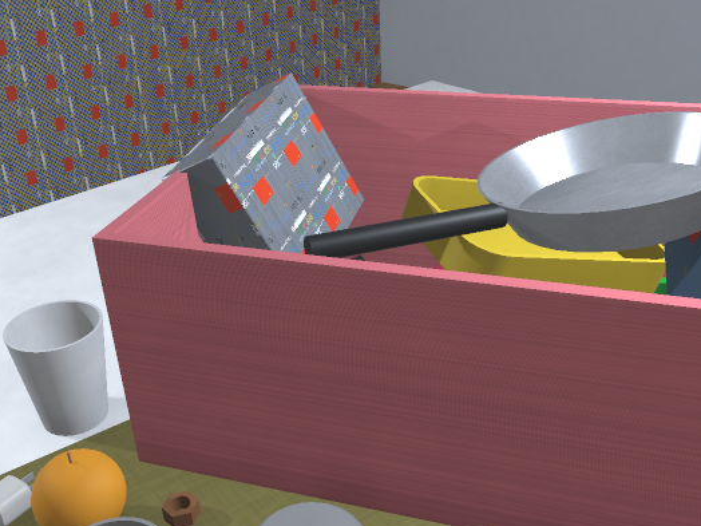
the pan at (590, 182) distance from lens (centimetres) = 81
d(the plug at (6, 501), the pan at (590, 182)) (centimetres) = 59
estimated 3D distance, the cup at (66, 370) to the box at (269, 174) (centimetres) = 25
